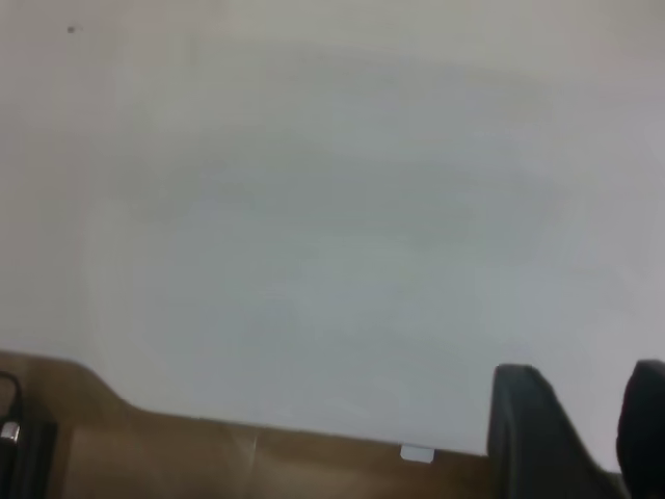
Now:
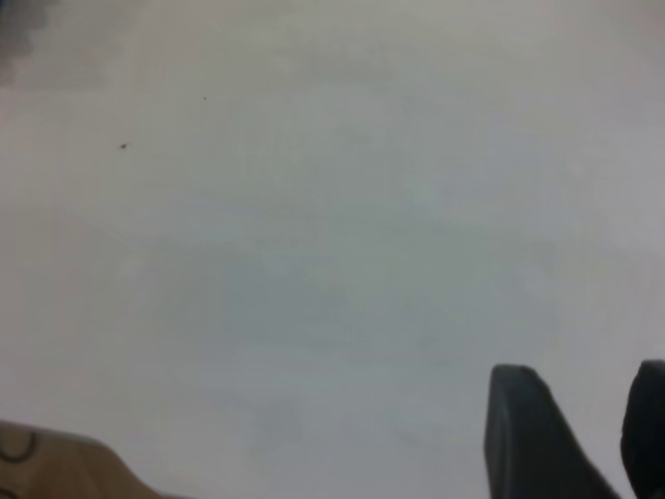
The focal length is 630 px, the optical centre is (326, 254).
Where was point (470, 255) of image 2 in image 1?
[461, 146]
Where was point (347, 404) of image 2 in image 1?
[333, 314]
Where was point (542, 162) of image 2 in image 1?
[542, 33]
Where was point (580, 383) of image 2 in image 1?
[574, 280]
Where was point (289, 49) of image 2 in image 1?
out of view
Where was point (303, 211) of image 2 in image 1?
[277, 102]
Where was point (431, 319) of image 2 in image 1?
[419, 220]
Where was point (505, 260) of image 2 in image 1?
[499, 150]
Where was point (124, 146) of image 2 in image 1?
[68, 30]
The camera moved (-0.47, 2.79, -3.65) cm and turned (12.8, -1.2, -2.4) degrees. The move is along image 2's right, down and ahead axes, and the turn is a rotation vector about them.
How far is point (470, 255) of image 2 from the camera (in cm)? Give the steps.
Same point in image 1: (461, 146)
Lens distortion: small
With the camera's turn undone = (461, 146) rotated by (-12.8, 1.2, 2.4) degrees = (475, 294)
Shift in y = 294 − 255 = 39 px
Pixels from centre = 294 − 254 = 40 px
Depth = (focal length × move down − pixels from centre × move ahead) / shift = (630 × 2.79 − 40 × (-3.65)) / 39 = (1757.7 − (-146)) / 39 = 1903.7 / 39 = 48.8 cm
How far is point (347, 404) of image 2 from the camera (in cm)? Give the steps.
Same point in image 1: (333, 314)
Lens distortion: small
With the camera's turn undone = (333, 314) rotated by (-12.8, 1.2, 2.4) degrees = (341, 462)
Shift in y = 462 − 404 = 58 px
Pixels from centre = 462 − 254 = 208 px
Depth = (focal length × move down − pixels from centre × move ahead) / shift = (630 × 2.79 − 208 × (-3.65)) / 58 = (1757.7 − (-759.2)) / 58 = 2516.9 / 58 = 43.4 cm
